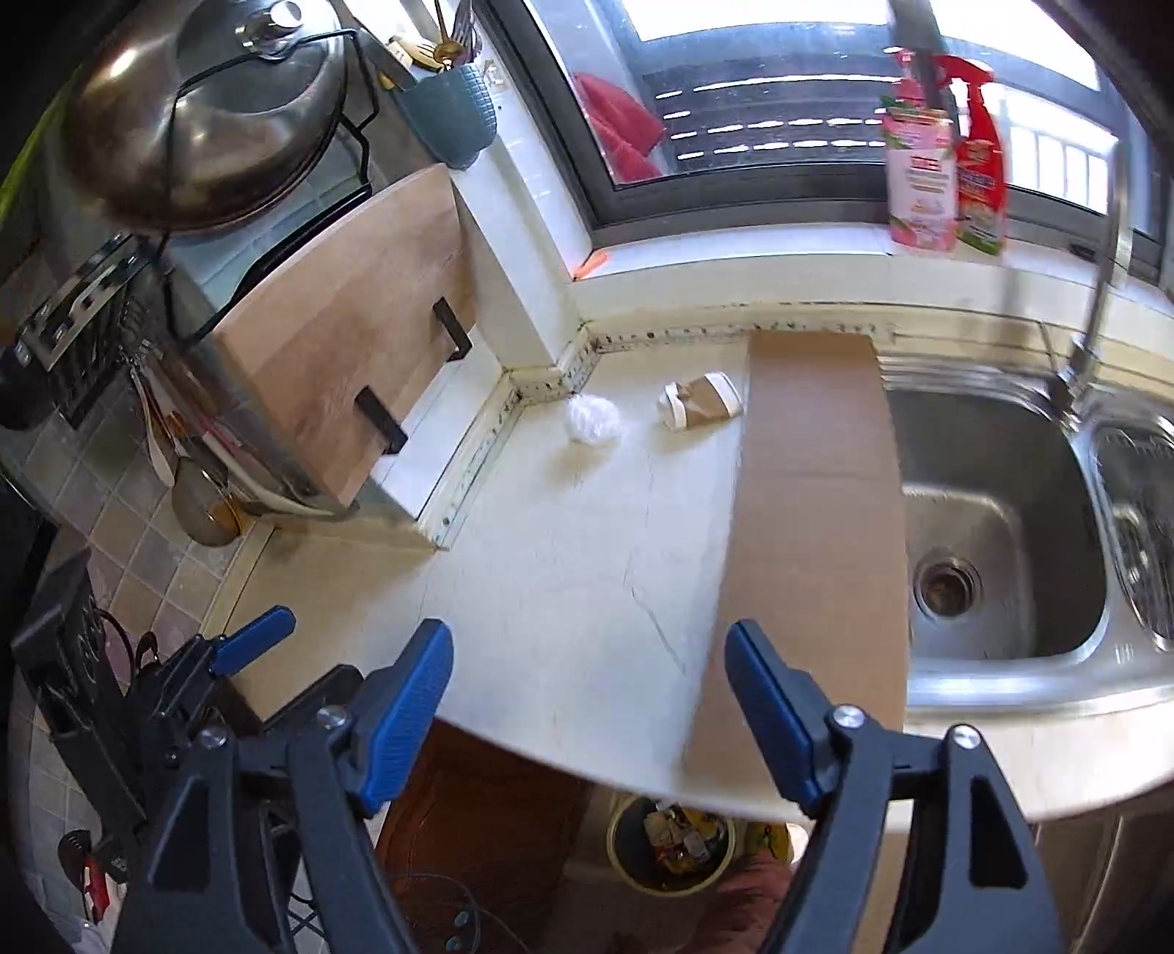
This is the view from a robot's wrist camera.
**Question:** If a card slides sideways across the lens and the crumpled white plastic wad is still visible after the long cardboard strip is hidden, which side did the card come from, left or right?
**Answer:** Right

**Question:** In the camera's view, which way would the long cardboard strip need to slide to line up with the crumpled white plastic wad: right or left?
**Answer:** Left

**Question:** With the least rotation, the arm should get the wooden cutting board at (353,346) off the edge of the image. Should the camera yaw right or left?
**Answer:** Right

